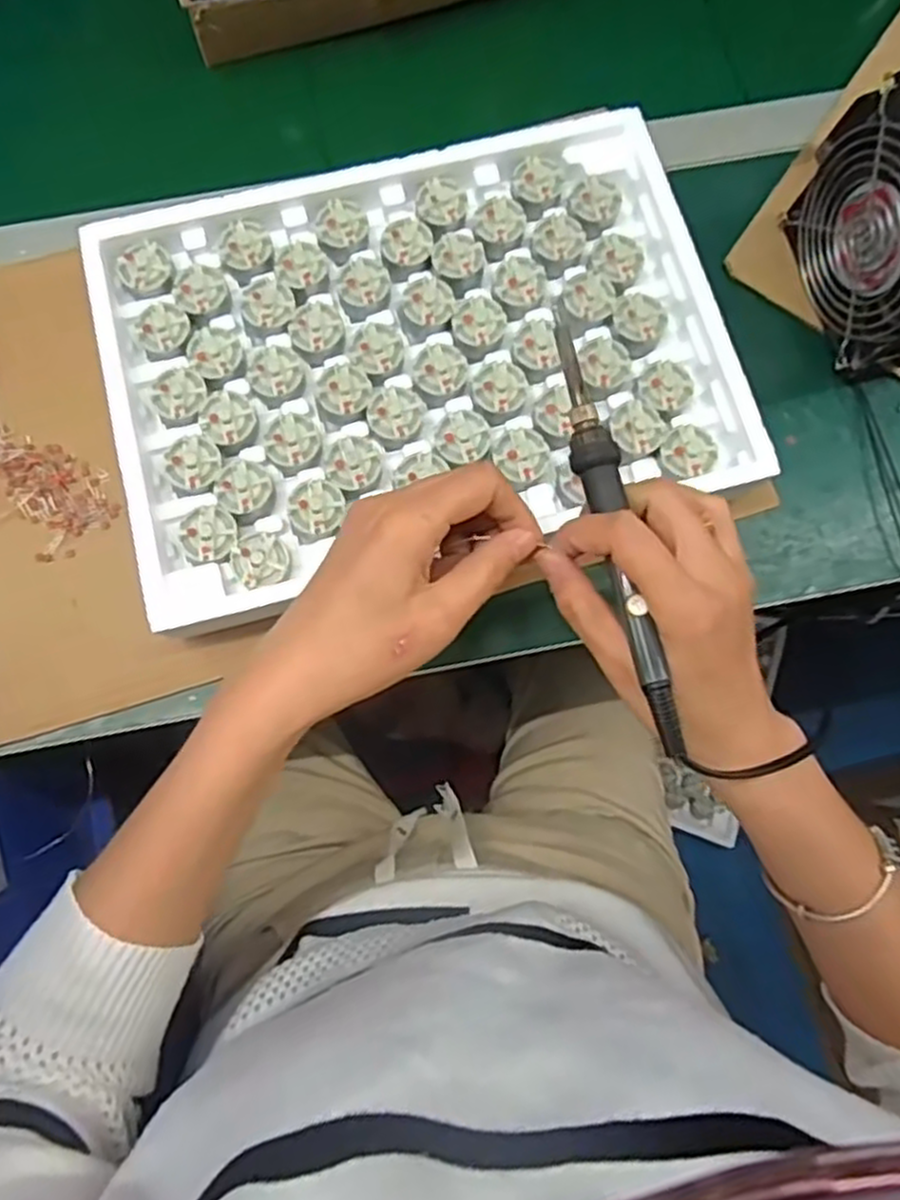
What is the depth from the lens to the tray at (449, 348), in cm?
44.7
